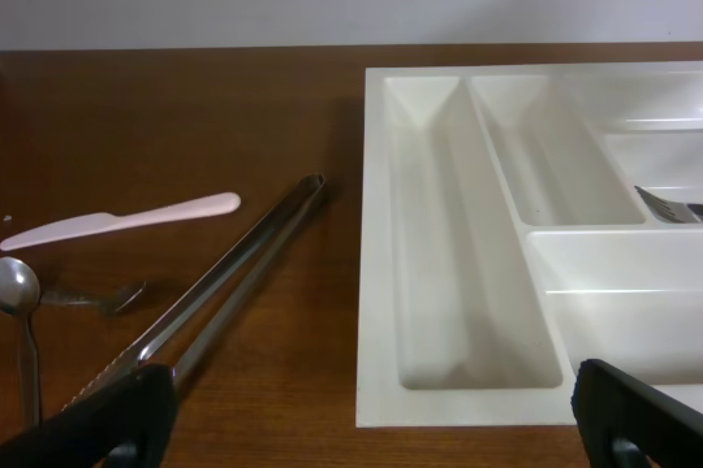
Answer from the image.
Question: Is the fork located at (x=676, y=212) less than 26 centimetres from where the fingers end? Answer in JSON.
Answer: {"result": false}

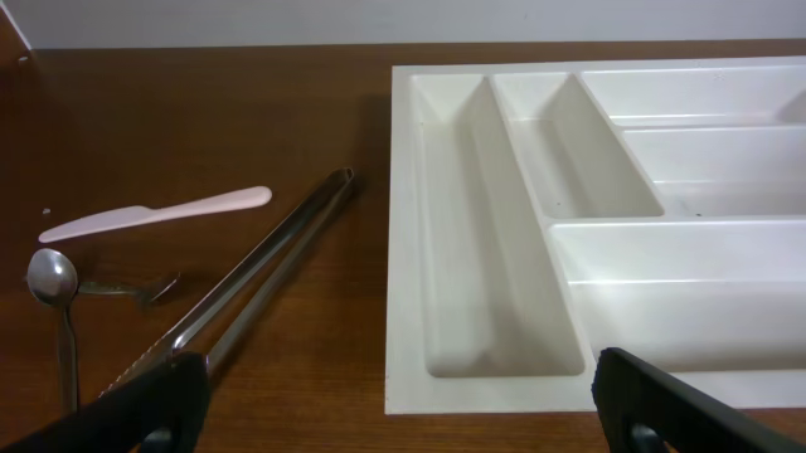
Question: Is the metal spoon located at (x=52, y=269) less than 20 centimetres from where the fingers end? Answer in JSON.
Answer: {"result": false}

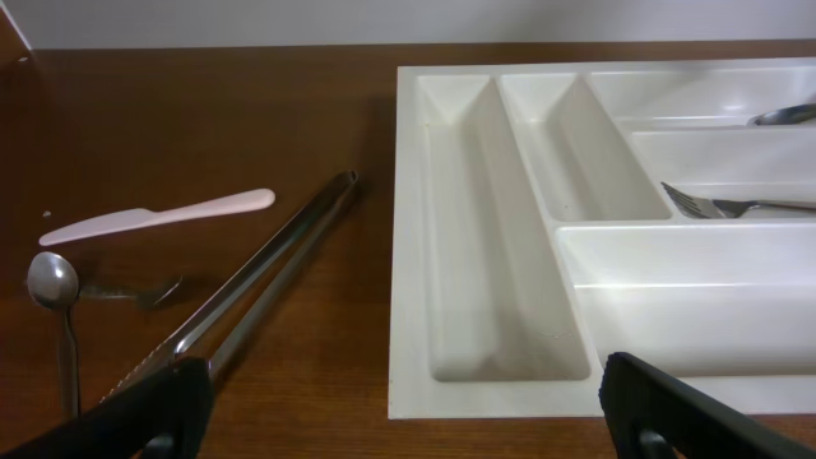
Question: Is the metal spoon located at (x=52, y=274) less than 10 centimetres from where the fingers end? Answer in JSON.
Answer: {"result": false}

